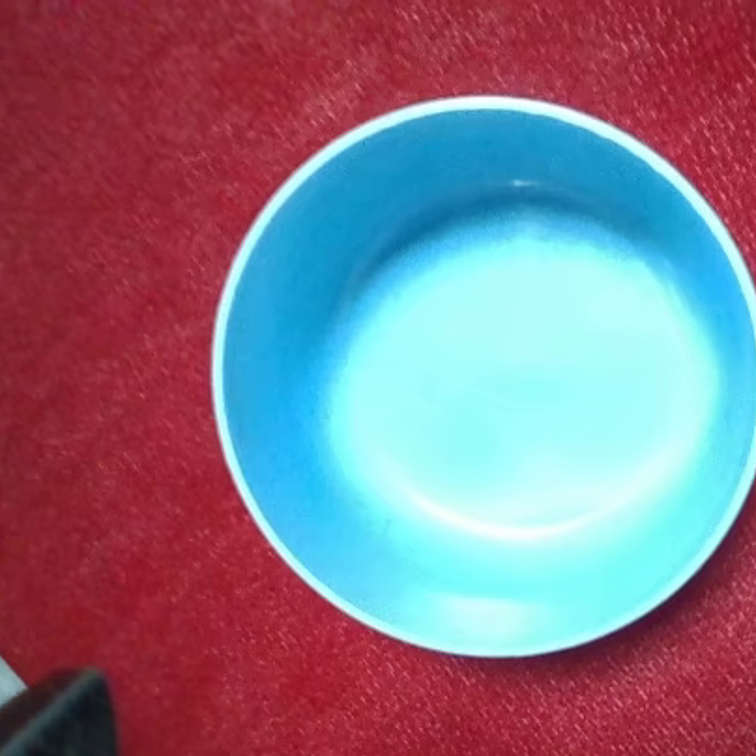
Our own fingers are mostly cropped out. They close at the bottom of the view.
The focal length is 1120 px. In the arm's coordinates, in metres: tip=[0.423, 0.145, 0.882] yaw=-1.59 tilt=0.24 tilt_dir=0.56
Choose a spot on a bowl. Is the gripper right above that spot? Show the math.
Bowl: at (491, 377)
Where the gripper would land: (616, 456)
Gap right in the image: about -0.031 m
Gap up in the image: about 0.019 m
Image right, in the arm's axes = (cos(yaw), sin(yaw)) = (cos(-1.59), sin(-1.59)) = (-0.019, -1.000)
Image up, in the arm's axes = (-sin(yaw), cos(yaw)) = (1.000, -0.019)
Move = gap right * image right + gap up * image up = -0.031 * (-0.019, -1.000) + 0.019 * (1.000, -0.019) = (0.020, 0.031) m
Target = tip + move = (0.423, 0.145) + (0.020, 0.031) = (0.443, 0.176) m
Length of the move = sqrt(0.020^2 + 0.031^2) = 0.037 m
Lined up (within 0.02 m)? 0.037 >= 0.02, so no
